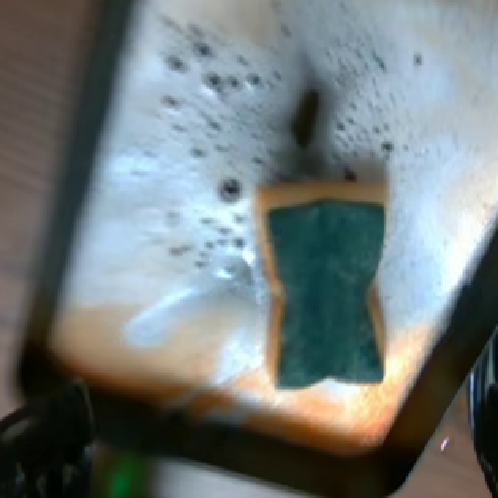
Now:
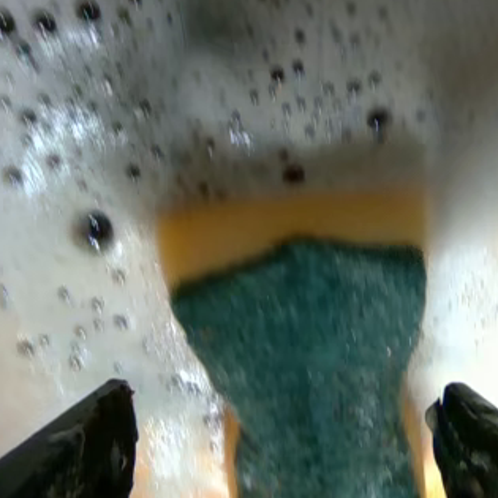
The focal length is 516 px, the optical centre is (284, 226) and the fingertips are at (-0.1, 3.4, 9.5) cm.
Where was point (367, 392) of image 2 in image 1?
[352, 287]
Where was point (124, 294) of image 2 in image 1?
[239, 227]
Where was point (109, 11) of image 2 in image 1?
[263, 81]
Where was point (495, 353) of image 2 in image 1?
[430, 281]
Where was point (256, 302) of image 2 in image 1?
[302, 227]
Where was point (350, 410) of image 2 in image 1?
[342, 298]
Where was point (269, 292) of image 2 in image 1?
[309, 223]
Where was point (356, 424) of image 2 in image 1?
[345, 308]
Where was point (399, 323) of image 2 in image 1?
[372, 244]
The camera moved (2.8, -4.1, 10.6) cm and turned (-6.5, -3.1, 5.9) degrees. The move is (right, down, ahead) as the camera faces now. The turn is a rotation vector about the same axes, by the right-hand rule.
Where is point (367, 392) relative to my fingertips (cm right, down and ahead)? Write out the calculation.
Match in image 1: (352, 287)
Lens distortion: small
With the camera's turn undone = (352, 287) rotated by (6.5, 3.1, -5.9) degrees = (383, 220)
Shift in y = 220 - 392 = -172 px
Pixels from centre = 220 - 226 = -6 px
Depth = (focal length * move down - pixels from centre * move ahead) / shift = (516 * (-4.1) - (-6) * 10.6) / (-172) = (-2115.6 - (-63.6)) / (-172) = -2052 / (-172) = 11.9 cm
Right of the camera = (x - centre x) * depth / focal length = (367 - 284) * 11.9 / 516 = 1.9 cm
Down from the camera = (y - centre y) * depth / focal length = (392 - 226) * 11.9 / 516 = 3.8 cm
From the fingertips = (right, down, depth) - fingertips = (1.9, 3.8, 11.9) - (-0.1, 3.4, 9.5) = (2.0, 0.4, 2.4) cm
Is that point where the fingertips would close? no
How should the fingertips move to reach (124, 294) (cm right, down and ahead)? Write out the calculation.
Match in image 1: (239, 227)
Lens distortion: small
With the camera's turn undone = (239, 227) rotated by (6.5, 3.1, -5.9) degrees = (264, 172)
Shift in x = 264 - 124 = 140 px
Pixels from centre = 264 - 284 = -20 px
Depth = (focal length * move right - pixels from centre * move ahead) / shift = (516 * 2.8 - (-20) * 10.6) / 140 = (1444.8 - (-212)) / 140 = 1656.8 / 140 = 11.8 cm
Right of the camera = (x - centre x) * depth / focal length = (124 - 284) * 11.8 / 516 = -3.7 cm
Down from the camera = (y - centre y) * depth / focal length = (294 - 226) * 11.8 / 516 = 1.6 cm
From the fingertips = (right, down, depth) - fingertips = (-3.7, 1.6, 11.8) - (-0.1, 3.4, 9.5) = (-3.6, -1.8, 2.3) cm
Is that point where the fingertips would close? no
